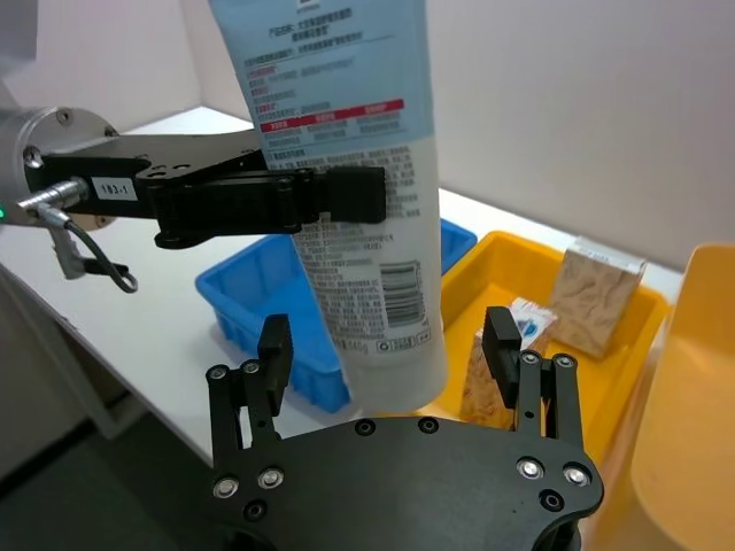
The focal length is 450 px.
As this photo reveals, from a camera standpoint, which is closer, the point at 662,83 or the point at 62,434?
the point at 662,83

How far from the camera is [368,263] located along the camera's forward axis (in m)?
0.177

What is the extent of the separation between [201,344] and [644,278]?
521 millimetres

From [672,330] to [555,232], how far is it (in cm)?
20.7

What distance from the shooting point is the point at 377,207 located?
0.510ft

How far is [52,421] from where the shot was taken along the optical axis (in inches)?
38.98

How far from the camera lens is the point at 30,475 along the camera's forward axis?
98.8 cm

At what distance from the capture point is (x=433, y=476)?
10.7 cm

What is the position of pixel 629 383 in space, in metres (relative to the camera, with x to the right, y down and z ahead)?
(0.196, 0.081, 0.335)

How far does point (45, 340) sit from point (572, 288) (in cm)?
93.2

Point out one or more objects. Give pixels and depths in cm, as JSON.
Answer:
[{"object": "tube", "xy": [345, 127], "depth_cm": 15.1}]

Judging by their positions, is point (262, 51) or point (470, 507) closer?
point (470, 507)

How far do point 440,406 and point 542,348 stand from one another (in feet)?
0.346

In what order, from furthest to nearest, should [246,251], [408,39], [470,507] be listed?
[246,251], [408,39], [470,507]

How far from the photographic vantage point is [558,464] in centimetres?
10.9

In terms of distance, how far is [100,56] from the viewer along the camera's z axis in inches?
31.25

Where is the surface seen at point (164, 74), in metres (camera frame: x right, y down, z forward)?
(-0.407, -0.404, 0.895)

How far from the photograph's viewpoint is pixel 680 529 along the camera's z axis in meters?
0.323
